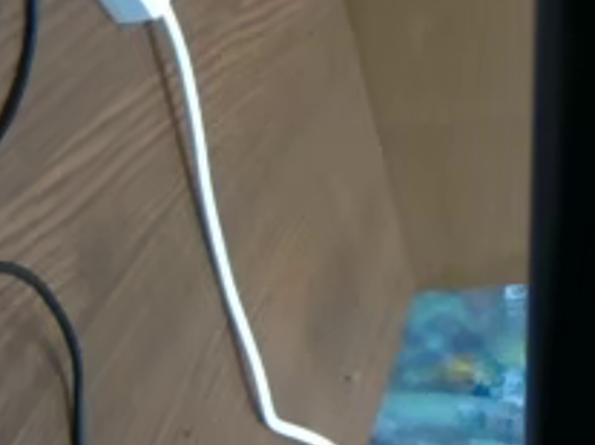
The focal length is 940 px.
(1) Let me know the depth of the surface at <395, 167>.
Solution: 103.9 cm.
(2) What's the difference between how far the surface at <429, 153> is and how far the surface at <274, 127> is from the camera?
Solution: 26.9 cm.
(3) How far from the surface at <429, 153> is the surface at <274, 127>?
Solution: 31.2 cm.
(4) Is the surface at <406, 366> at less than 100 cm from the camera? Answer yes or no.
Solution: No.
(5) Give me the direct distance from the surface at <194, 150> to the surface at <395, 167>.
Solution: 45.0 cm.
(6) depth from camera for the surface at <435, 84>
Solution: 97.3 cm.
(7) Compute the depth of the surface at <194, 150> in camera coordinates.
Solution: 62.2 cm.
